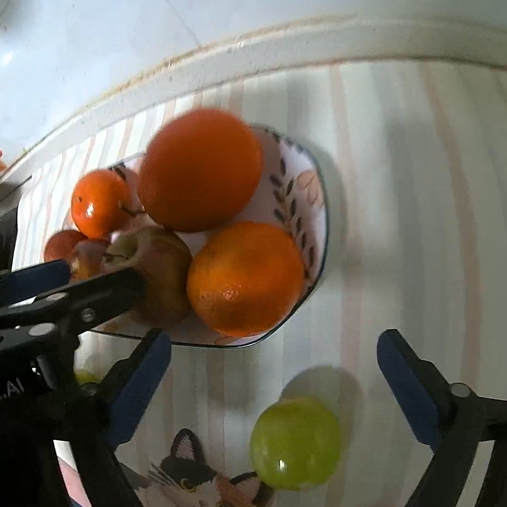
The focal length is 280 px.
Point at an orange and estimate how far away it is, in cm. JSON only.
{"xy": [246, 279], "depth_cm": 12.9}
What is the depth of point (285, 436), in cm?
12.5
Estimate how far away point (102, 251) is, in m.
0.176
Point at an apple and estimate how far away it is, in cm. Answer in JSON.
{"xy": [153, 251], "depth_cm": 14.6}
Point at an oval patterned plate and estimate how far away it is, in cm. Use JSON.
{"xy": [288, 197], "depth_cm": 18.5}
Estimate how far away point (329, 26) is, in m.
0.174
